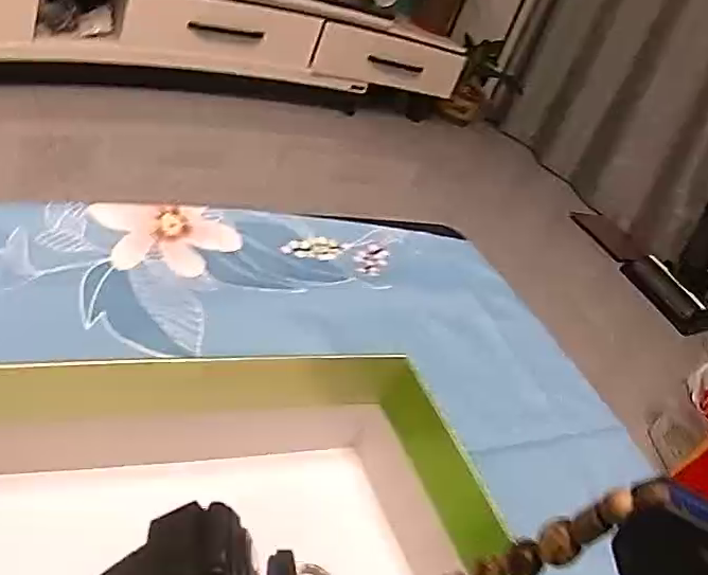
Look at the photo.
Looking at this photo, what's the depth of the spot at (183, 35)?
Approx. 1.696 m
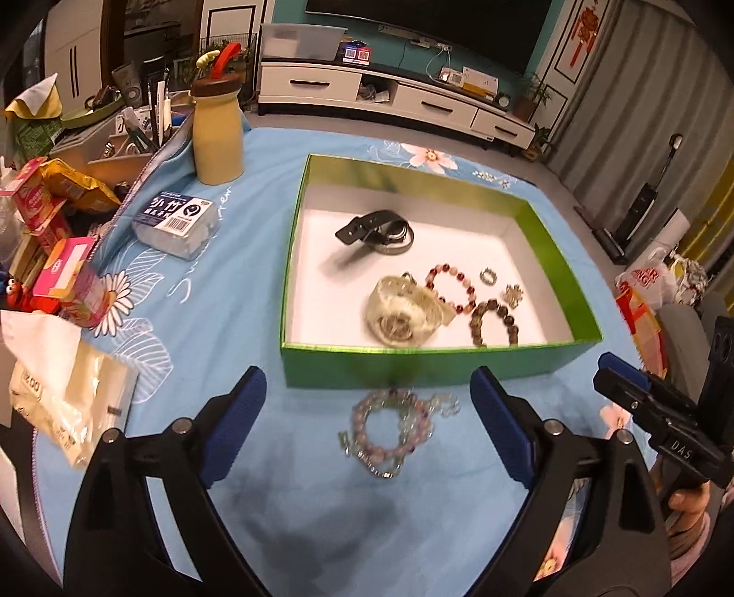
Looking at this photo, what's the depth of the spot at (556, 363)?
Approx. 0.218 m
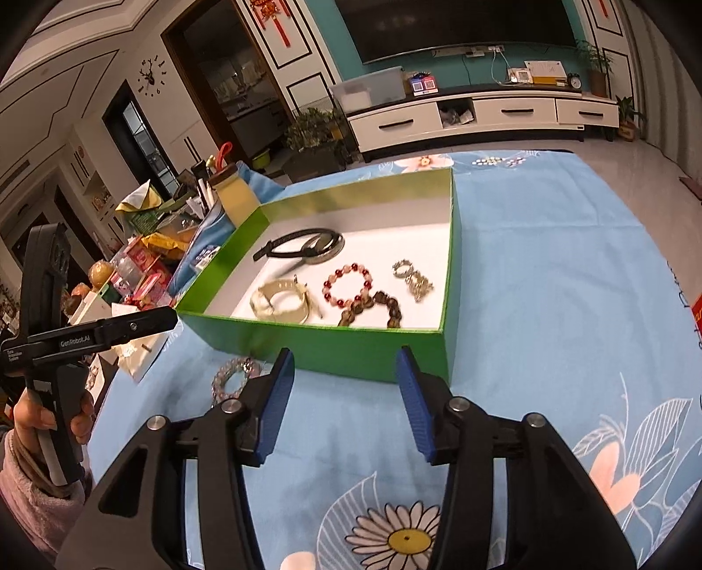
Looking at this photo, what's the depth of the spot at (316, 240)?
Approx. 0.372 m
